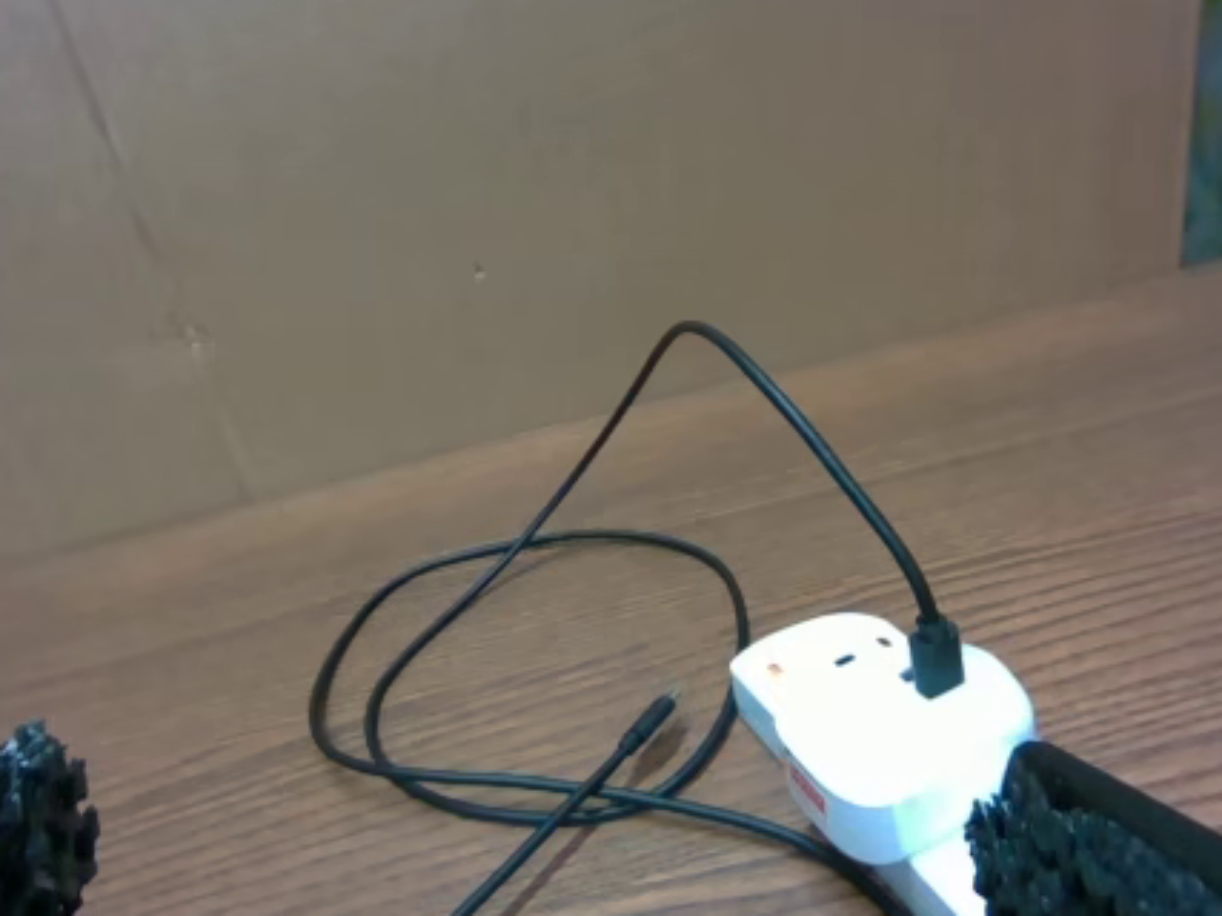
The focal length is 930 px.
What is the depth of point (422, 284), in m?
0.602
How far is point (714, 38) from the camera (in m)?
0.559
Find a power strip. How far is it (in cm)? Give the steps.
Pixel: (891, 754)
Endpoints: (834, 843), (1006, 671)
Apparent size = sqrt((1006 - 834)**2 + (843 - 671)**2) = 243 px
True size ~ 7.0 cm
Distance = focal length * true size / apparent size = 930 * 7.0 / 243 = 26.8 cm
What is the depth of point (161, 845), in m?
0.363
